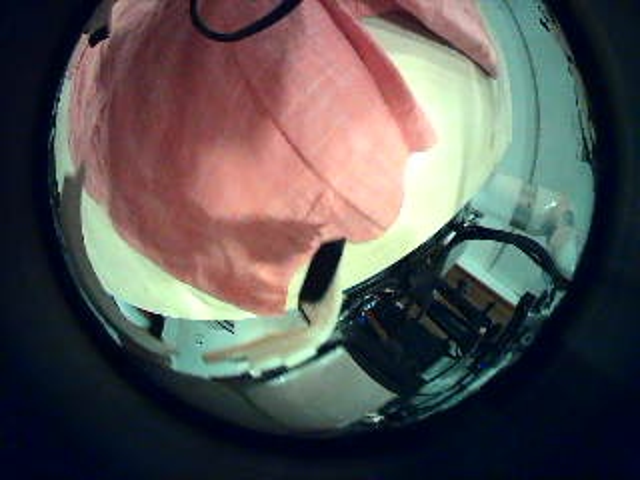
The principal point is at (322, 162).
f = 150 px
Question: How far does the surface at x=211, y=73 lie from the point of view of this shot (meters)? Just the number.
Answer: 0.047

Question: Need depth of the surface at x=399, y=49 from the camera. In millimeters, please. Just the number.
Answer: 74

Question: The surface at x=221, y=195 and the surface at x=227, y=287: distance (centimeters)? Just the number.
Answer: 6.8

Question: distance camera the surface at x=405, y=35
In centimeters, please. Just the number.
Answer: 7.3

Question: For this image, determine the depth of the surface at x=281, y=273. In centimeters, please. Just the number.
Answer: 7.8

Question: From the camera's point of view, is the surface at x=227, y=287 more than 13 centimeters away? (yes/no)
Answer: No

